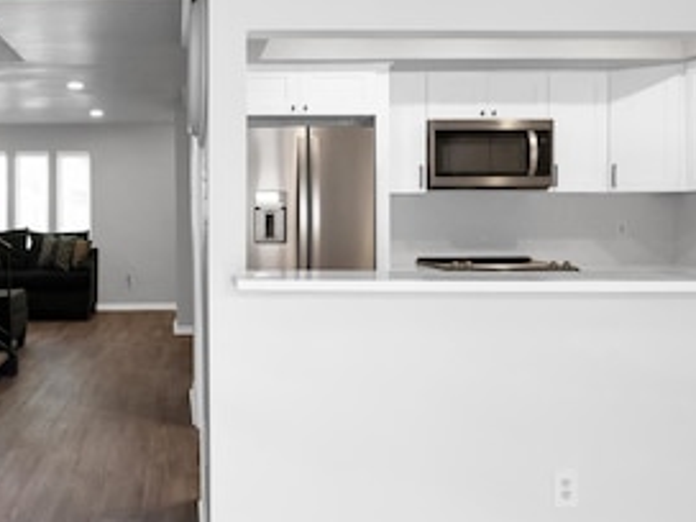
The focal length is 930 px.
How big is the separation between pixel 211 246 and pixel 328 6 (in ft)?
2.76

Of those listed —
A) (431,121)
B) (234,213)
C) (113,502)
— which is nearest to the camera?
(234,213)

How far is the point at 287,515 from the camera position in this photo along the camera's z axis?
2976 mm

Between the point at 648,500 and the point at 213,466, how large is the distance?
1.39 m

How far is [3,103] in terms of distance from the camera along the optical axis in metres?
9.60

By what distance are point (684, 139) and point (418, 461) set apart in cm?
313

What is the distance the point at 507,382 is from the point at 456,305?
0.30m

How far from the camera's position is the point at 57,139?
11.7m

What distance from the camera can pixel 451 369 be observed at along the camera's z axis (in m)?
3.04

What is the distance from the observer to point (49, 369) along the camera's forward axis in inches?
287

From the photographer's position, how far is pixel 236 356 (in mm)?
2930

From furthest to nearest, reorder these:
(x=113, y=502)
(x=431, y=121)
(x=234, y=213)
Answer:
(x=431, y=121) > (x=113, y=502) > (x=234, y=213)

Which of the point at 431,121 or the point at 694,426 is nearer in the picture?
the point at 694,426

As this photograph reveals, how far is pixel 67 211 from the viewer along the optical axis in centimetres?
1178

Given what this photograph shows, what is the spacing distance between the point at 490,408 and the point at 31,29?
4103 mm

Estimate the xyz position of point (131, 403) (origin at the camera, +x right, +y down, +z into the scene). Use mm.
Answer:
(-1450, 953, 6093)

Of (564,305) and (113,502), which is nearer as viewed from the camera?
(564,305)

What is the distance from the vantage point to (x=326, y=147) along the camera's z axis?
5.54 meters

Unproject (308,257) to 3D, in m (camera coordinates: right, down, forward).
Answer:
(-0.25, -0.02, 5.66)

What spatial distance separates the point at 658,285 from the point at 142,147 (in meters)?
9.68

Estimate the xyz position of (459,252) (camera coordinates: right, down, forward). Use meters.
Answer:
(0.66, -0.06, 5.86)

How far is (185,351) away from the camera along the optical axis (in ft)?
27.5

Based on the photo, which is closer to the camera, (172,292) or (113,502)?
(113,502)
